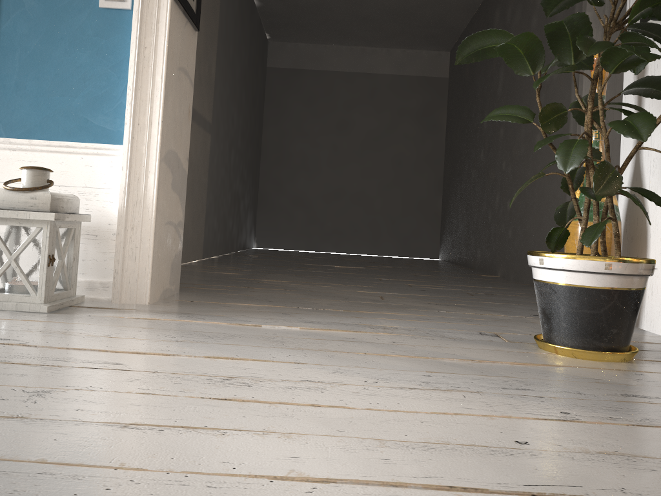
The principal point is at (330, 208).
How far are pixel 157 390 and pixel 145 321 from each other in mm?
752

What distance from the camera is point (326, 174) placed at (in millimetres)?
8212

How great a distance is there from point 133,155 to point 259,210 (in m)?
6.05

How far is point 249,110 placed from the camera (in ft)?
22.8

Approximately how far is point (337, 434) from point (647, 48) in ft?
5.32

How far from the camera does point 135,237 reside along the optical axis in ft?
7.04

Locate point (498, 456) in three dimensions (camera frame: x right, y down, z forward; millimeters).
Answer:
(249, 368, 850)

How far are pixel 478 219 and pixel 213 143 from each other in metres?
2.85

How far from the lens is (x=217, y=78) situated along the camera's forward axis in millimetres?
5066

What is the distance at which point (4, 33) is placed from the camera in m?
2.22

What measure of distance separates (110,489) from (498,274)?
192 inches

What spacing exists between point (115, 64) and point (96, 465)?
1797mm

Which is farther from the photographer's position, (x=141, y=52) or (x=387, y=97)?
(x=387, y=97)

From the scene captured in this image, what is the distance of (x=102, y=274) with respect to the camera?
2175 millimetres

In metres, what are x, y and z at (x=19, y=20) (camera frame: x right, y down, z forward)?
(-1.21, -0.73, 2.22)

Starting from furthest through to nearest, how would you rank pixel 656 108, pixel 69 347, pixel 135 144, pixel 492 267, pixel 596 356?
pixel 492 267, pixel 656 108, pixel 135 144, pixel 596 356, pixel 69 347

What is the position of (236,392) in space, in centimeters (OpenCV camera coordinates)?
(-18, 35, 110)

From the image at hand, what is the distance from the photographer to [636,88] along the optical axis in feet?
5.71

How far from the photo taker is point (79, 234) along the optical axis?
6.83 feet

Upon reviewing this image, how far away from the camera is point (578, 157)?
1.62 meters

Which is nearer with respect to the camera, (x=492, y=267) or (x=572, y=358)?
(x=572, y=358)

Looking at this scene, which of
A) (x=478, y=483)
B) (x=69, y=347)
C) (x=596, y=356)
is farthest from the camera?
(x=596, y=356)

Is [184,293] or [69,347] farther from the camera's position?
[184,293]
